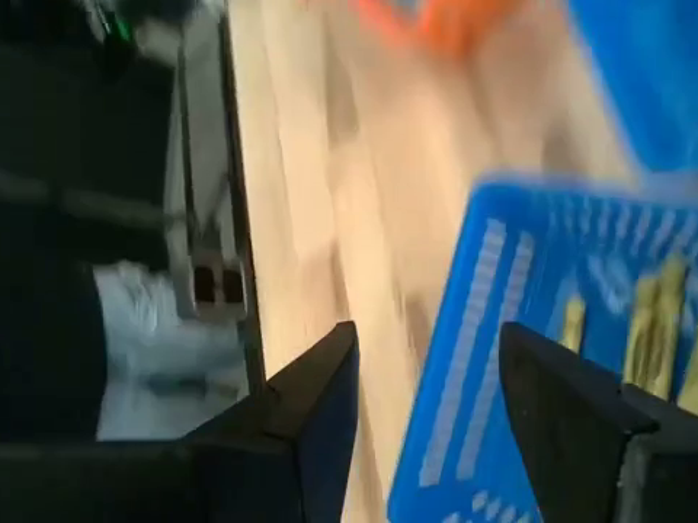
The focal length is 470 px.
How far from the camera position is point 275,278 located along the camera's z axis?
36.8cm

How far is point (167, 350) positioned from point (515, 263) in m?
0.669

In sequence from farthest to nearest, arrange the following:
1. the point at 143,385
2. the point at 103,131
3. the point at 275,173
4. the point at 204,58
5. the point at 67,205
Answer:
the point at 103,131 → the point at 67,205 → the point at 143,385 → the point at 204,58 → the point at 275,173

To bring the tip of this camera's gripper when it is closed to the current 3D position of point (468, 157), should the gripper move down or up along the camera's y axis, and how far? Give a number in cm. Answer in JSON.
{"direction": "up", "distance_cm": 7.8}

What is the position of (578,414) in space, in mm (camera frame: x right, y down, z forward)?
(34, 23, 67)

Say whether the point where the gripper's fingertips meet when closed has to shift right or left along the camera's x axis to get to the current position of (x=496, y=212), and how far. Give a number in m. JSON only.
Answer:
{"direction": "right", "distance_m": 0.042}

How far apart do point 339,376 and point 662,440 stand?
1.82 inches

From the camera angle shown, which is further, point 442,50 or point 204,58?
point 204,58

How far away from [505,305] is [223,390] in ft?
2.300

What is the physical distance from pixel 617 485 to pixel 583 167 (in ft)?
0.629

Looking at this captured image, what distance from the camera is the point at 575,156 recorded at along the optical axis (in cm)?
22.1

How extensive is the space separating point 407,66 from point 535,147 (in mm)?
115

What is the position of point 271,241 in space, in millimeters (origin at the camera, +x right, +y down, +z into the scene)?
(-60, -16, 378)

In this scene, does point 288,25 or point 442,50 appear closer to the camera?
point 442,50

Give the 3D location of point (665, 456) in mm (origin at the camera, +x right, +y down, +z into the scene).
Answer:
(36, 22, 50)

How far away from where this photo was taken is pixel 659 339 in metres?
0.181

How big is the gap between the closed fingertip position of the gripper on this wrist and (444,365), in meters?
0.098

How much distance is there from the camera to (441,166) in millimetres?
276

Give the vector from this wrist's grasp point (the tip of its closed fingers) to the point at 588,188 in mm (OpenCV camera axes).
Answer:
(65, -45, 53)

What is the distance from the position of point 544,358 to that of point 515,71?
216mm

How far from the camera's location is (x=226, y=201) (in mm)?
418

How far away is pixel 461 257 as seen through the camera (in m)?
0.191

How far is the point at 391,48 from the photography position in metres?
0.319

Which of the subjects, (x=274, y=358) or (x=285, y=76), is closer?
(x=274, y=358)

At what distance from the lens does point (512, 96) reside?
0.249 m

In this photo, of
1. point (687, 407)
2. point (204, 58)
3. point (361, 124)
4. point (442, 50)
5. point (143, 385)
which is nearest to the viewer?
point (687, 407)

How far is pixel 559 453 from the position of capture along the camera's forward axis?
0.074 m
